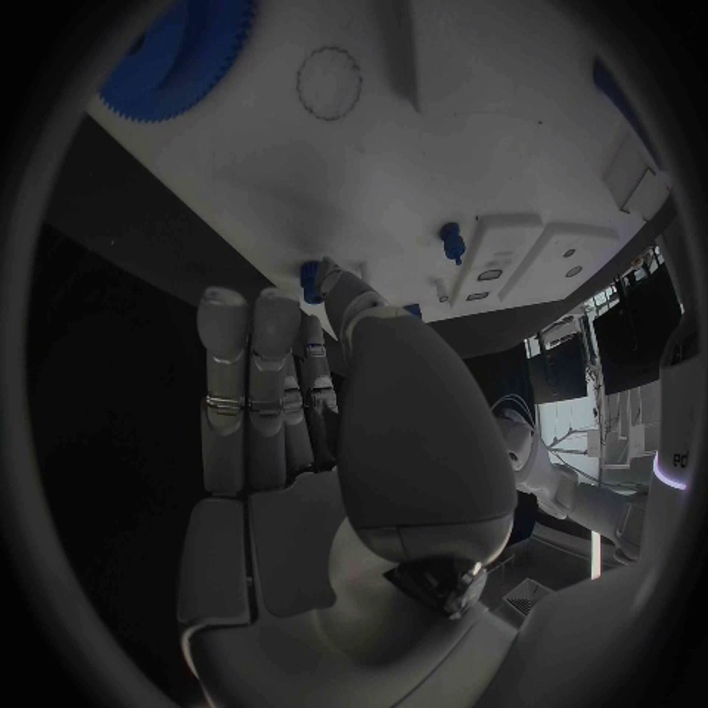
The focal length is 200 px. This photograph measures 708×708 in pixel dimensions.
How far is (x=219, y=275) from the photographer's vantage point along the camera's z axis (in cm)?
13.3

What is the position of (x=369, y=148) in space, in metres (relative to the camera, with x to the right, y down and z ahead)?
(0.009, -0.072, 0.069)

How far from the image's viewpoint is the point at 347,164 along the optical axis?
75 mm

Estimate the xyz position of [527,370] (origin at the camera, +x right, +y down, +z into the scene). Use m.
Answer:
(1.295, 0.105, 1.096)

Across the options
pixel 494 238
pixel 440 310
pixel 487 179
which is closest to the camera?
pixel 487 179

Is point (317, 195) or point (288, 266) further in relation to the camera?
point (288, 266)

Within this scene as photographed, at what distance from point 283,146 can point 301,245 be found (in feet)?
0.191

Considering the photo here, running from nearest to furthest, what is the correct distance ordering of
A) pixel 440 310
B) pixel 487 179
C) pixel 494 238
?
pixel 487 179
pixel 494 238
pixel 440 310

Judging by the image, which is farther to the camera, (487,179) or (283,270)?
(283,270)

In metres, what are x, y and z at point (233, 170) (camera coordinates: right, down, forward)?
(-0.053, -0.067, 0.066)

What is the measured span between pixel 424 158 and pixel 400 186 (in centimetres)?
1.8

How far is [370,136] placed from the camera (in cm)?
6.4

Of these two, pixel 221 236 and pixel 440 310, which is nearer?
pixel 221 236

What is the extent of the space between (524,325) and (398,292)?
1.142 ft

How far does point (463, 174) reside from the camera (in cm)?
7.7

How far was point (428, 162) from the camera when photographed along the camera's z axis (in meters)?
0.074

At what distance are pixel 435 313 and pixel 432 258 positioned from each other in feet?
0.366

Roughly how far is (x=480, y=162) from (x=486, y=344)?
1.534 feet

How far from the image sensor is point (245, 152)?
0.061 m

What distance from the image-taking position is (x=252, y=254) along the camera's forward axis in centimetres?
11.9

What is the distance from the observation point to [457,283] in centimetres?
17.0

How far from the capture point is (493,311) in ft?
0.833

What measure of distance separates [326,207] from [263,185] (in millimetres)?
35
